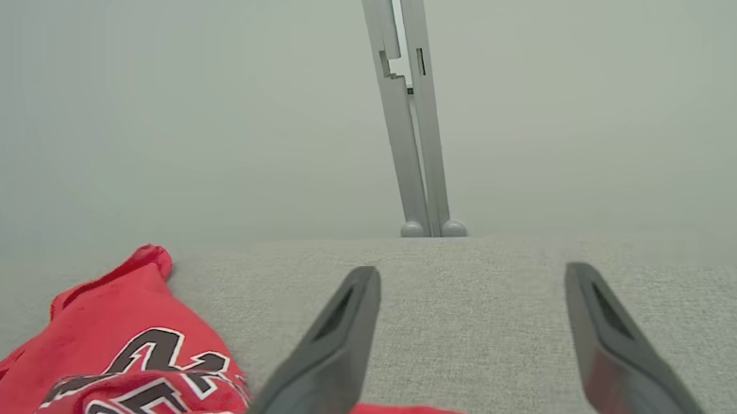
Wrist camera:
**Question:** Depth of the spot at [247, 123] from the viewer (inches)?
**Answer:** 30.8 inches

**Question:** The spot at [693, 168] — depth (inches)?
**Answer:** 22.6 inches

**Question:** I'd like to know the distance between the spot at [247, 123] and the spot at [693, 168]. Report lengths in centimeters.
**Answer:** 66.1 centimeters

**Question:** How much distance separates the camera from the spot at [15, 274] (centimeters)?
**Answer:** 54.6 centimeters

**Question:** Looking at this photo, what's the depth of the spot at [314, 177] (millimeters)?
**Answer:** 783 millimeters

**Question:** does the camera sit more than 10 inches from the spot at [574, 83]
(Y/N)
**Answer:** Y

